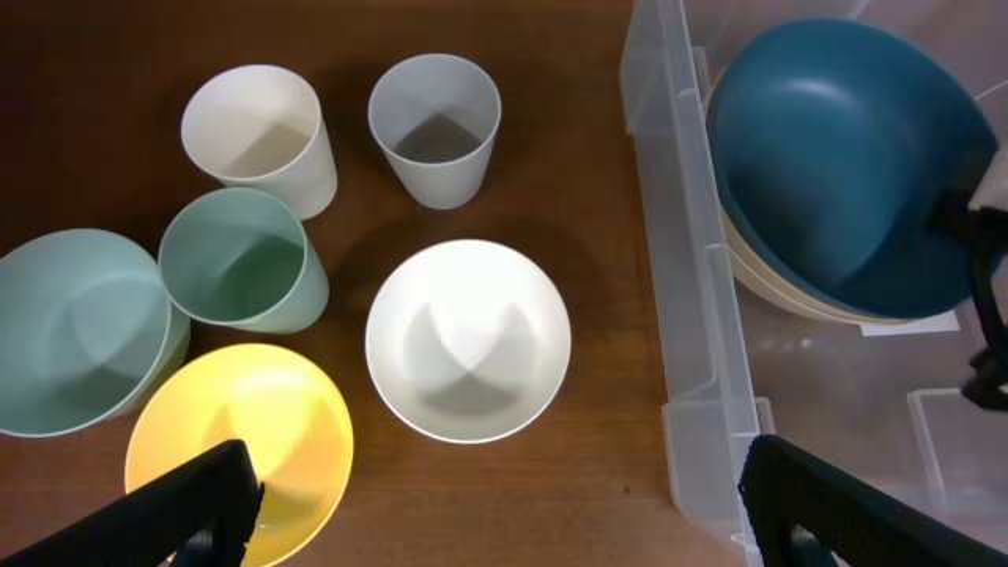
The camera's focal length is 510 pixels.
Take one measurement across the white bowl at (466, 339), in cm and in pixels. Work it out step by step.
True size ≈ 12.2 cm
Edge pixels: (366, 341), (570, 341)
Size in the image = 570 - 366 = 204 px
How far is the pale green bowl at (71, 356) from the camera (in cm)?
31.1
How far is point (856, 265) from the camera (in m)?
0.356
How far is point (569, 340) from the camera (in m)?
0.304
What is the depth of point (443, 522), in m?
0.312
